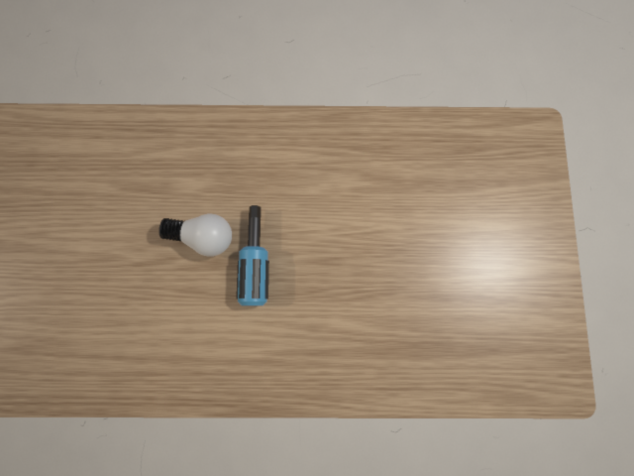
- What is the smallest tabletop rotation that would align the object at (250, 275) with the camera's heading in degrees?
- 2°
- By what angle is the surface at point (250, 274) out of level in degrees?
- 8°
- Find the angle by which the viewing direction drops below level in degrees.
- 79°
